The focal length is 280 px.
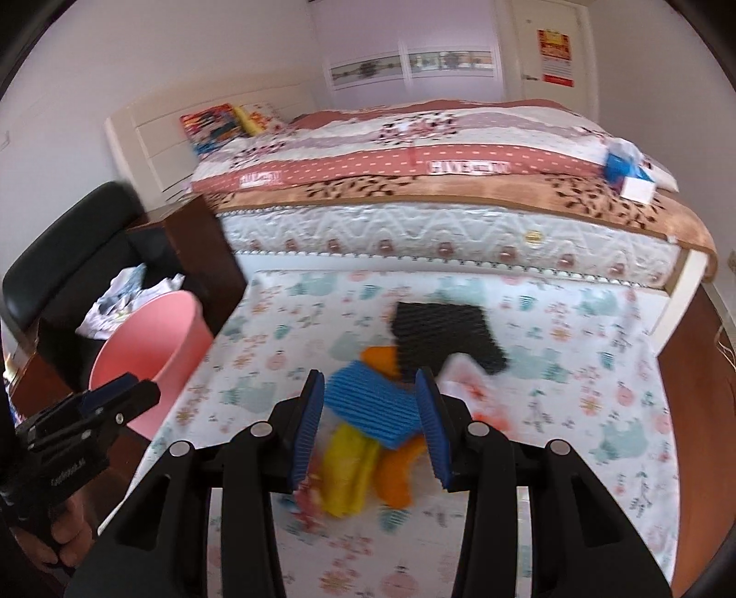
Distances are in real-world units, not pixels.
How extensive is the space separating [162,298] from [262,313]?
8.02 inches

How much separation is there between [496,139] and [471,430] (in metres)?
0.67

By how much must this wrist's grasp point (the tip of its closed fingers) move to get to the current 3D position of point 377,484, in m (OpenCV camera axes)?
(0.004, 0.086, 0.034)

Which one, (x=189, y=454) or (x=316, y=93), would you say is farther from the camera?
(x=316, y=93)

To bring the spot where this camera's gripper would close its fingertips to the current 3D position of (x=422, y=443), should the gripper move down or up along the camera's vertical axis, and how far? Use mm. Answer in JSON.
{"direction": "down", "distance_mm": 57}

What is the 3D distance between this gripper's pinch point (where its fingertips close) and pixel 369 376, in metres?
0.10

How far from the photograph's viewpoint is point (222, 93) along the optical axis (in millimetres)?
1225

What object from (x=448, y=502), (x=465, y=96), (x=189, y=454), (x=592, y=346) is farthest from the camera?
(x=465, y=96)

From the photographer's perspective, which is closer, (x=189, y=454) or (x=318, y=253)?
(x=189, y=454)

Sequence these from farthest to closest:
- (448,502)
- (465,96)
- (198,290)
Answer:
1. (465,96)
2. (198,290)
3. (448,502)

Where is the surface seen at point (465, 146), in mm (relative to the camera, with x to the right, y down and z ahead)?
(219, -358, 550)

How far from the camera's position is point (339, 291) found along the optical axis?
34.2 cm

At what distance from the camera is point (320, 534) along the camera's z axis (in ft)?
0.49

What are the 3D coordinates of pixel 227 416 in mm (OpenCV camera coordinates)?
(-140, 112, 238)

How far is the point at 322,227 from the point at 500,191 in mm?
475

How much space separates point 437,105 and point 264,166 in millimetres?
1092

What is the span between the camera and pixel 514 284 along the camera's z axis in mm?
292

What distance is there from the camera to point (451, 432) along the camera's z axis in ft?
0.26

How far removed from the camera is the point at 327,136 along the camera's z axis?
2.697 ft

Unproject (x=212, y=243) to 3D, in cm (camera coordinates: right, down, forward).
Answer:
(-54.2, -20.8, 86.0)

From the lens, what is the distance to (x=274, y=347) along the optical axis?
0.30 metres

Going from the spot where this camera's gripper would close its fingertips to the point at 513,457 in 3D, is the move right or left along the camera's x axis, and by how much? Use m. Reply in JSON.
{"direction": "right", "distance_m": 0.039}

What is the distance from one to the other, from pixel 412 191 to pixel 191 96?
1505mm

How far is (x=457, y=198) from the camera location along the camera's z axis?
0.57 metres

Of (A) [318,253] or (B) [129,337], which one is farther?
(A) [318,253]

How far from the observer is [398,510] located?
0.522 feet

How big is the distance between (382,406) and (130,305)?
2.896 ft
